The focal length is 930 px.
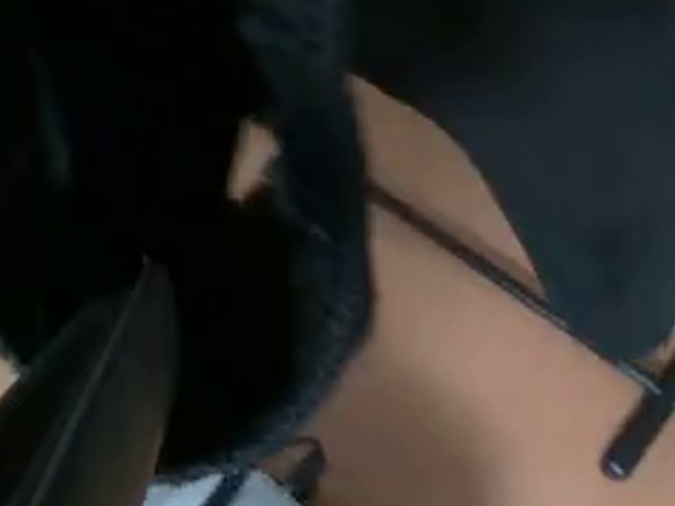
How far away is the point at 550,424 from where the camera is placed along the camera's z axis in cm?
115.0

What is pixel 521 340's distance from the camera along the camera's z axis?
118.7 cm

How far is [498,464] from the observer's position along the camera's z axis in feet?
3.765

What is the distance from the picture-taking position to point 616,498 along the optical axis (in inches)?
43.72

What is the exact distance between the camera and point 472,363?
1.189 m

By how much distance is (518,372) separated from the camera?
3.857 ft

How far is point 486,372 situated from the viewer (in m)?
1.182
